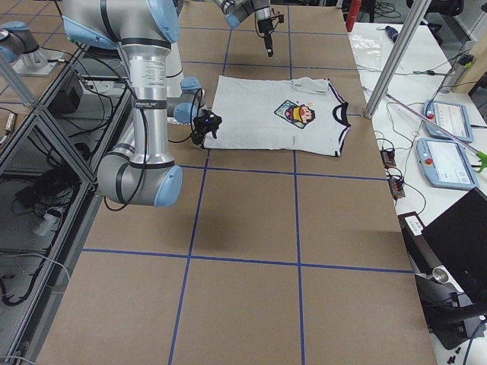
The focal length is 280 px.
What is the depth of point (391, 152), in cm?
138.1
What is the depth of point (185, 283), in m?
0.971
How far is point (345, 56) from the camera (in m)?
1.773
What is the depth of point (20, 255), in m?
1.778
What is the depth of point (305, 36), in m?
1.892
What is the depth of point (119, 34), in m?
0.656
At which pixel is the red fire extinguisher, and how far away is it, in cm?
(353, 11), 202.2 cm
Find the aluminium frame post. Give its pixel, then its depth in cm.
(404, 46), 111.7 cm
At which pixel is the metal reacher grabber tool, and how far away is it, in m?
(482, 157), 1.326 m
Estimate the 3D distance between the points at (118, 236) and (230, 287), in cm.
47.2
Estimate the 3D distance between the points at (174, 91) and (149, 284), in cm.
86.6
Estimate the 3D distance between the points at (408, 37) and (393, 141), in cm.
54.7
